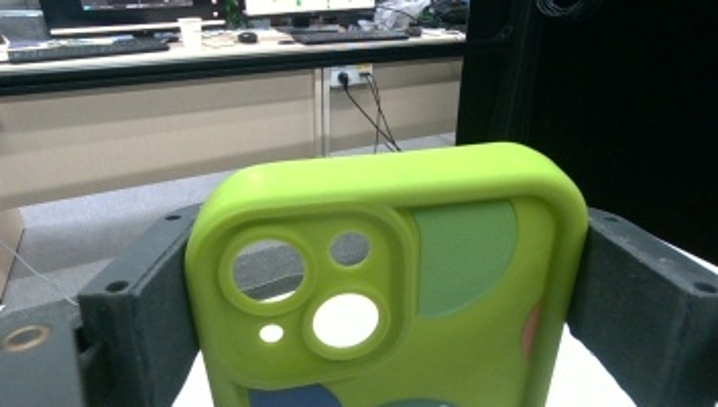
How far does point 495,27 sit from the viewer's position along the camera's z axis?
1.301 meters

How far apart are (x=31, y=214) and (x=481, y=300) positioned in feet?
8.343

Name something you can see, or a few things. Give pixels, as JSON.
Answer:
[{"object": "phone case", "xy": [397, 289]}]

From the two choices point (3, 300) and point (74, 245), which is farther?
point (74, 245)

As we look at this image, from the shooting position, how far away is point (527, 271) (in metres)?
0.084

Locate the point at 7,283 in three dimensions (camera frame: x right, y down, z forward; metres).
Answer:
(-1.304, 0.298, 1.596)

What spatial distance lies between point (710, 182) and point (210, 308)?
1293 mm

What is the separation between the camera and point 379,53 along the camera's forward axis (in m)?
1.151

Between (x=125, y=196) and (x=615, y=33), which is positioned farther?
(x=125, y=196)

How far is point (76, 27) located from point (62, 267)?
909mm

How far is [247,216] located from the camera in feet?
0.237

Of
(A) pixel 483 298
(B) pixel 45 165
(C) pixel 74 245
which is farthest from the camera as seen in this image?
(C) pixel 74 245

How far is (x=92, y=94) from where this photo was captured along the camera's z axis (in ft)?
4.370

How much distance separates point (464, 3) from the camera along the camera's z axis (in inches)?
77.90

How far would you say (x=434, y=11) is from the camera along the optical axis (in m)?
1.940

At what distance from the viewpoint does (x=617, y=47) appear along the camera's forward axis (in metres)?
1.151

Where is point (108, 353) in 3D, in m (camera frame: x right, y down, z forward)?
(-0.038, 0.023, 0.066)

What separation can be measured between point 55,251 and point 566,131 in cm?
198.3
